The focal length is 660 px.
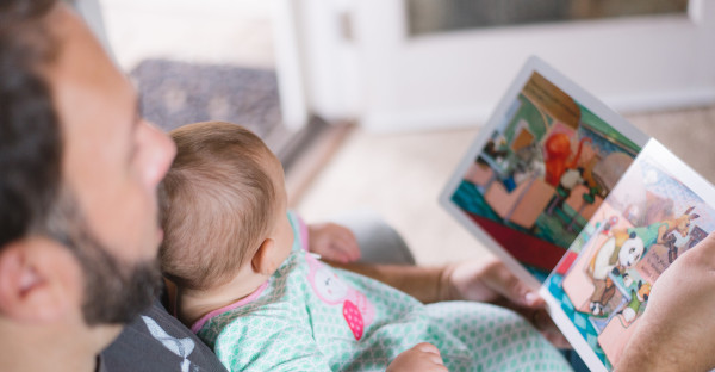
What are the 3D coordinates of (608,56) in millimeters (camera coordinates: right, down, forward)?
(902, -465, 2381)

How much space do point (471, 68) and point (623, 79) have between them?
559 millimetres

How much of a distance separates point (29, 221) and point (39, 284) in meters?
0.07

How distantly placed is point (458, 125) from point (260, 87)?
862mm

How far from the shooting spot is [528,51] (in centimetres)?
238

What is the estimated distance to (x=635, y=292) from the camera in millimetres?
888

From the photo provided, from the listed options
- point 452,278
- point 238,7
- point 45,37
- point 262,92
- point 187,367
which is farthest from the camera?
point 238,7

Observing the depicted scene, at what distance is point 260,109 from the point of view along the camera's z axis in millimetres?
2662

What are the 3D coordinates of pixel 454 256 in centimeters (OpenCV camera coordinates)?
(29, 21, 195)

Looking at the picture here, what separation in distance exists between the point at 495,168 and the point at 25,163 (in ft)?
2.75

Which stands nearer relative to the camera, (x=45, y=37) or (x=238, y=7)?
(x=45, y=37)

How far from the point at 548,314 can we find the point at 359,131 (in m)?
1.55

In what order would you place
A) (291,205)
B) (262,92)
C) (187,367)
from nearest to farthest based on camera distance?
1. (187,367)
2. (291,205)
3. (262,92)

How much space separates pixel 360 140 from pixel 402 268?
134cm

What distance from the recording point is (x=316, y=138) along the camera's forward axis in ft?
8.27

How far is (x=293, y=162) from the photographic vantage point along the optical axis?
2410mm

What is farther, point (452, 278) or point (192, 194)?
point (452, 278)

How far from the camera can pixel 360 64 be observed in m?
2.48

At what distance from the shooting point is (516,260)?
1147 millimetres

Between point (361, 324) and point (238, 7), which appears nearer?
point (361, 324)

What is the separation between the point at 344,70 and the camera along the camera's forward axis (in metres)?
2.54

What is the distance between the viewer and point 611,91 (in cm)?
245

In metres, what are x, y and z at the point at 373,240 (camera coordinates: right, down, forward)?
(0.03, 0.10, 1.26)
